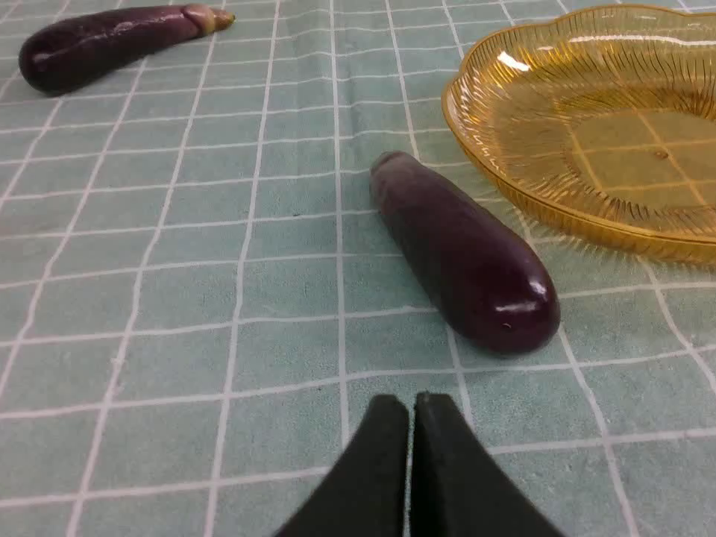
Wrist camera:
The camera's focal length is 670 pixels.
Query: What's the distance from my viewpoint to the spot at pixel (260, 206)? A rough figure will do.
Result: Roughly 37 cm.
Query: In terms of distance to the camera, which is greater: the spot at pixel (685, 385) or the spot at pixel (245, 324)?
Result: The spot at pixel (245, 324).
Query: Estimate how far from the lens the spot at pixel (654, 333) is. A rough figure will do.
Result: Roughly 28 cm.
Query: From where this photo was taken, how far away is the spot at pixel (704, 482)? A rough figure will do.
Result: Roughly 23 cm.
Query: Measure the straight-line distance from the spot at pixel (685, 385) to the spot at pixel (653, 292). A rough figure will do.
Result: Roughly 5 cm.
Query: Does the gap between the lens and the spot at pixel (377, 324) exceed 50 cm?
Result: No.
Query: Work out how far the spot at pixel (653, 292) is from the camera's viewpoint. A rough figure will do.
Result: Roughly 29 cm.
